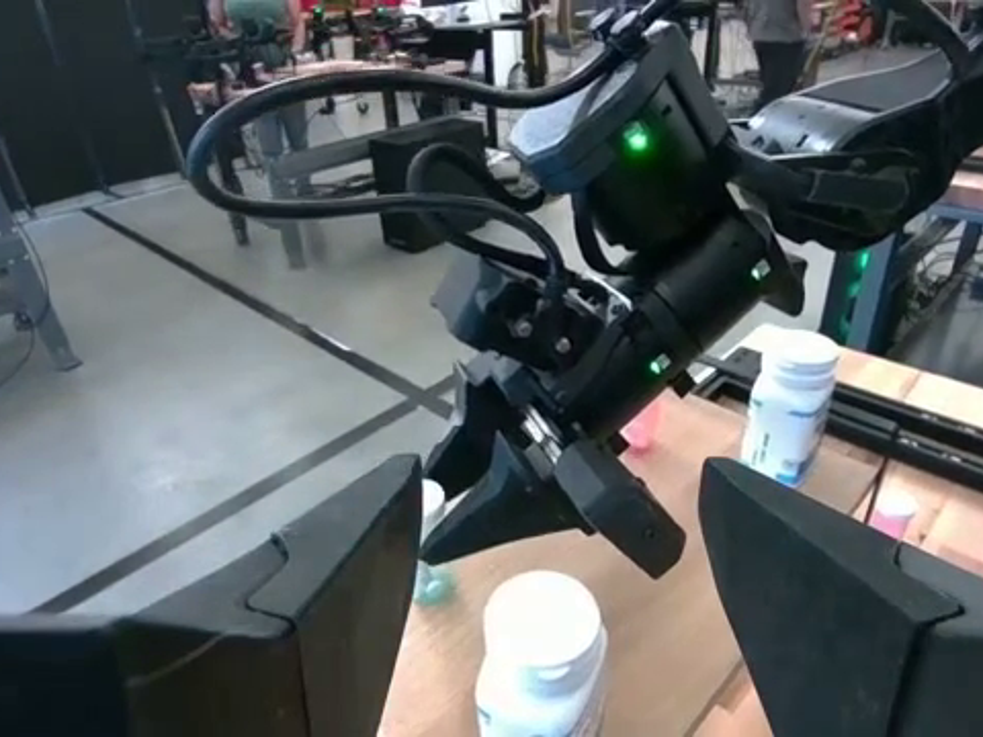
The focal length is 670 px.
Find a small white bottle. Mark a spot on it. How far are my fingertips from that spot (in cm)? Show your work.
Where the fingertips would meet: pixel (575, 490), depth: about 11.0 cm
Small white bottle: pixel (799, 367), depth: about 35.8 cm
Ahead = object depth - fingertip depth = 35.8 - 11.0 = 24.8 cm
Right of the fingertips: about 14.4 cm
Down from the fingertips: about -2.3 cm
Total distance = sqrt(ahead^2 + right^2 + down^2) = sqrt(24.8^2 + 14.4^2 + (-2.3)^2) = 28.8 cm
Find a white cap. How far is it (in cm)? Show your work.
Pixel: (543, 613)
Opposite edges: (484, 620), (601, 620)
Apparent span = 601 - 484 = 117 px
Actual span: about 3.9 cm
Depth = focal length * actual span / apparent span = 670 * 3.9 / 117 = 22.3 cm
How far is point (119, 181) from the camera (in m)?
4.259
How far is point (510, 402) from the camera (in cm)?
26.4
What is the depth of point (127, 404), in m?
2.300
